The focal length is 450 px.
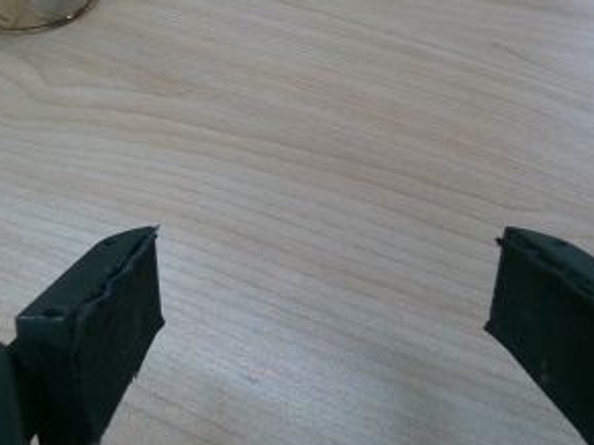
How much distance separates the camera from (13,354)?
0.209 feet

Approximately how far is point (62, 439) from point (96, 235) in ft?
0.344

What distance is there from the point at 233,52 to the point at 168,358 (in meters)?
0.151

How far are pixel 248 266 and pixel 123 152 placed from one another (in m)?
0.077

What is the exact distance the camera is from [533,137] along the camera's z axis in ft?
0.607

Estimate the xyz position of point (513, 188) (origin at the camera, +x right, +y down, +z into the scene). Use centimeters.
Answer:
(8.2, -1.3, 17.1)

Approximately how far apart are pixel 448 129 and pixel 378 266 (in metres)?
0.074

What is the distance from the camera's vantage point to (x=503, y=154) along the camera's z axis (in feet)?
0.591

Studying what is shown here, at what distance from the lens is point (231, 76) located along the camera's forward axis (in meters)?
0.208

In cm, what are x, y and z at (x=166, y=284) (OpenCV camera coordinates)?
(-4.4, 2.1, 15.0)

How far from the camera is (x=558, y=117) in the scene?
0.628ft

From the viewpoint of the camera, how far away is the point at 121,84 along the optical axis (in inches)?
8.11

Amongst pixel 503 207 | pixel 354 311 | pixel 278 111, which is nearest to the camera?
pixel 354 311

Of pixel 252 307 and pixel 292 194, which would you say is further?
pixel 292 194

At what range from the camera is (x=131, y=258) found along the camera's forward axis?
82mm

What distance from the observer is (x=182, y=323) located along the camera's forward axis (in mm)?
142

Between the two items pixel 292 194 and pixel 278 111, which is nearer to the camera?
pixel 292 194
